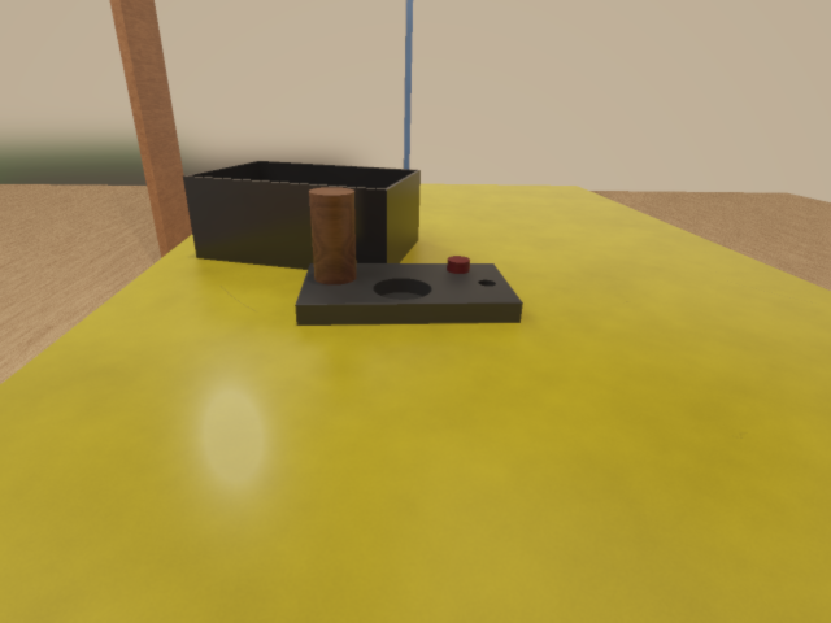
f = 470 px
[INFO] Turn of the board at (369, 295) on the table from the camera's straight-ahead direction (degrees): 84
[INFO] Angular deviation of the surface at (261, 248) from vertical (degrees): 0
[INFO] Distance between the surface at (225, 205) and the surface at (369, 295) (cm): 15.6
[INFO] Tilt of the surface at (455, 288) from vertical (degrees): 90
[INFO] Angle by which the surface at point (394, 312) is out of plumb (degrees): 0
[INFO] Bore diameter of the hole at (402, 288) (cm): 3.7
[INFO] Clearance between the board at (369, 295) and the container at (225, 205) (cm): 0.5
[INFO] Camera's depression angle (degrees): 24
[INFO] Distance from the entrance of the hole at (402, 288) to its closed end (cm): 1.0
